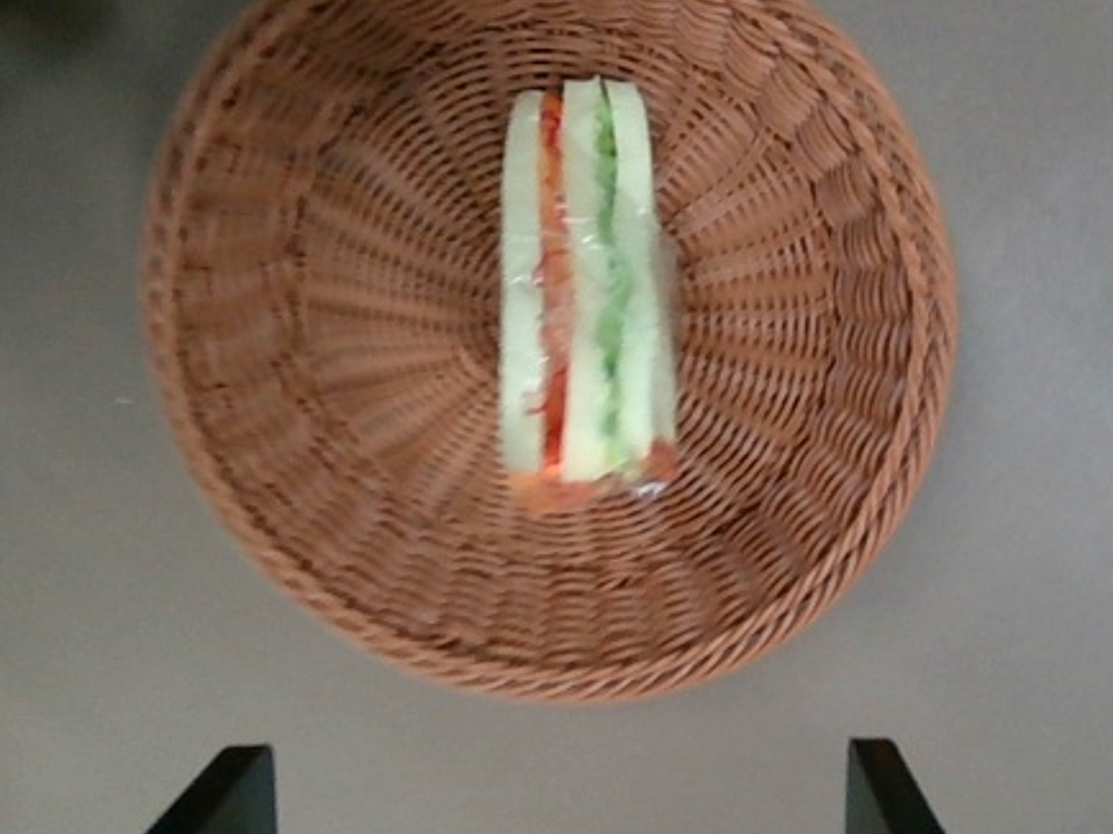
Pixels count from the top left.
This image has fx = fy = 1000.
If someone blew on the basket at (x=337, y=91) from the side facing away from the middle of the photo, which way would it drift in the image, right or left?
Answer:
right
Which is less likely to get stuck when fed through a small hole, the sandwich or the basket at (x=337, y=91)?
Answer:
the sandwich
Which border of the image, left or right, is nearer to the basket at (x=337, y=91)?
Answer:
left
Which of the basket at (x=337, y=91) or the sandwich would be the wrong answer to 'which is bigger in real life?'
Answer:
the sandwich
